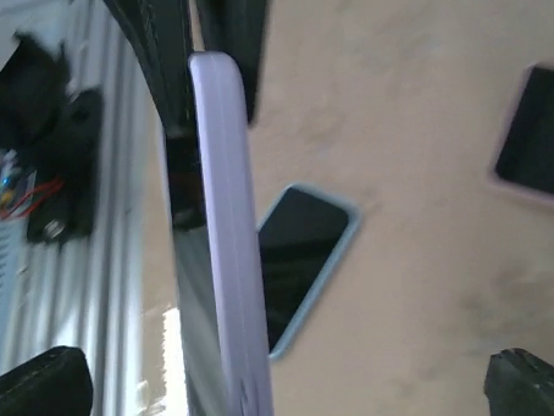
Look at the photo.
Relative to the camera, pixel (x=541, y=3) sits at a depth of 512 mm.
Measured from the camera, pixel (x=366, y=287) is 390 mm away.
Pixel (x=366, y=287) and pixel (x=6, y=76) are 343 mm apart.
